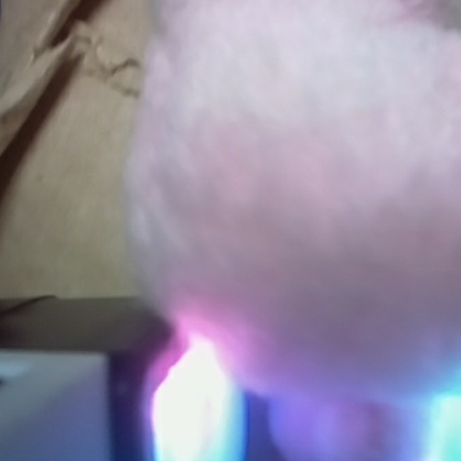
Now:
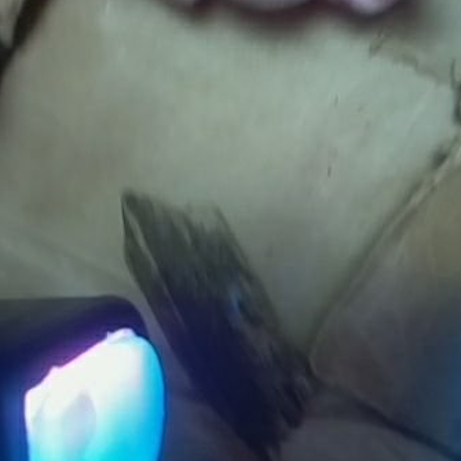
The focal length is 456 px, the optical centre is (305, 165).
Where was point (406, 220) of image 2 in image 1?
out of view
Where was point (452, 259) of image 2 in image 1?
out of view
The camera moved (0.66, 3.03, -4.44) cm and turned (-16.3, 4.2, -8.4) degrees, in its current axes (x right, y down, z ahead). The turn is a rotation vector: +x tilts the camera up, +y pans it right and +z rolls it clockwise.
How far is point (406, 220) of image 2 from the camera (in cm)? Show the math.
Match in image 1: out of view, so can't triangulate
Depth ~ 11.1 cm
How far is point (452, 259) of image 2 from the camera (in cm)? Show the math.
Match in image 1: out of view, so can't triangulate
Depth ~ 11.1 cm
